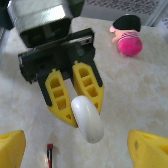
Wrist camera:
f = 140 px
### Quick one: lateral offset from the jaws to the case at column 88, row 119? Reply in plain English.
With respect to the gripper tips, the lateral displacement of the case at column 88, row 119 is 1.0 cm to the right.

### How much more must the gripper move forward for its fingers to be level with the case at column 88, row 119? Reply in plain English.
Only counting the approach direction, the case at column 88, row 119 is forward of the fingertip plane by 3.0 cm.

